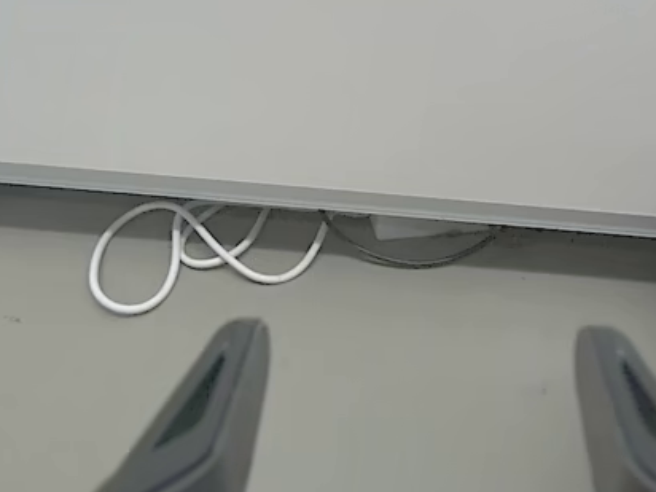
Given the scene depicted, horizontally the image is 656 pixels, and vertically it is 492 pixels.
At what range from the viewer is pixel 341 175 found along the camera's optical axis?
64.8 centimetres

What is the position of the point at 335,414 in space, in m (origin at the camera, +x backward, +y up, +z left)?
(-0.558, -0.122, -0.004)

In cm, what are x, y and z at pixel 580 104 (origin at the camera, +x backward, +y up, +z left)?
(-57.1, 10.5, -18.6)

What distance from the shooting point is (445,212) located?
2.123ft

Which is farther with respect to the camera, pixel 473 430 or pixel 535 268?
pixel 535 268

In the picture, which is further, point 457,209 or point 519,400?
point 457,209

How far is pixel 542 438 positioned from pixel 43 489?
33.4 cm

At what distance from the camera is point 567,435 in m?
0.530

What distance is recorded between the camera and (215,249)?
2.336 ft

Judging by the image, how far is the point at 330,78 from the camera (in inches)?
23.70

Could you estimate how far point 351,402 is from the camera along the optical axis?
0.568 m

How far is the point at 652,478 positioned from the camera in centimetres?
7.4

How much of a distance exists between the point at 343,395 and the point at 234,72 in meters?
0.258

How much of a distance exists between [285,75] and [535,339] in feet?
0.932

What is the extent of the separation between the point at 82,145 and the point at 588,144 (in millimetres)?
412

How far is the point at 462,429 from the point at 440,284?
16.6 centimetres

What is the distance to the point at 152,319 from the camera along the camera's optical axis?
65.3 centimetres

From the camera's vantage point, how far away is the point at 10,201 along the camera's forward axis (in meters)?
0.808

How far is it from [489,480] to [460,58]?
0.986ft

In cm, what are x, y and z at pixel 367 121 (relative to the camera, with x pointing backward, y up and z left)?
(-61.6, 9.5, -3.0)

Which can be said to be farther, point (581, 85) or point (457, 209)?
point (457, 209)
